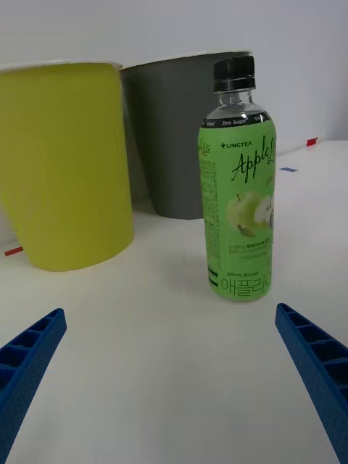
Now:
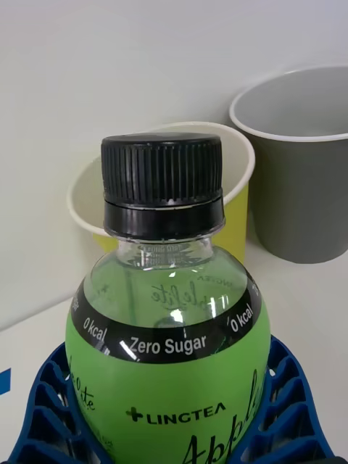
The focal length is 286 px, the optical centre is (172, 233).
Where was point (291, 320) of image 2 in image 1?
[177, 251]
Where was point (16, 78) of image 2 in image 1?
out of view
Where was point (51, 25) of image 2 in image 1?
out of view
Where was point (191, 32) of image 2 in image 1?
[81, 9]
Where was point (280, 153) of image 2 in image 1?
[148, 80]
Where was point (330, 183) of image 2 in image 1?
[192, 109]
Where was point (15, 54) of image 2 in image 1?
out of view
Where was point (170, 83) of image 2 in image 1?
[63, 45]
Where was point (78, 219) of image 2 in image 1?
out of view
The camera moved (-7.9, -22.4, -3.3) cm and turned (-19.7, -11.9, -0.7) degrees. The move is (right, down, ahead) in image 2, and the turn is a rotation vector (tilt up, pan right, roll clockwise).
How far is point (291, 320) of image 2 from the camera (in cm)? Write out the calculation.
Same point in image 1: (177, 251)
Lens distortion: small
Corrected for the turn = (177, 251) rotated by (19.7, 11.9, 0.7) degrees = (240, 150)
Shift in y = 150 - 320 = -170 px
Pixels from centre = 150 - 233 = -83 px
Depth = (focal length * move down - pixels from centre * move ahead) / shift = (286 * (-22.4) - (-83) * (-3.3)) / (-170) = (-6406.4 - 273.9) / (-170) = -6680.3 / (-170) = 39.3 cm
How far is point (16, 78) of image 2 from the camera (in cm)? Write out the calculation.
Same point in image 1: out of view, so can't triangulate
Depth: about 30.0 cm
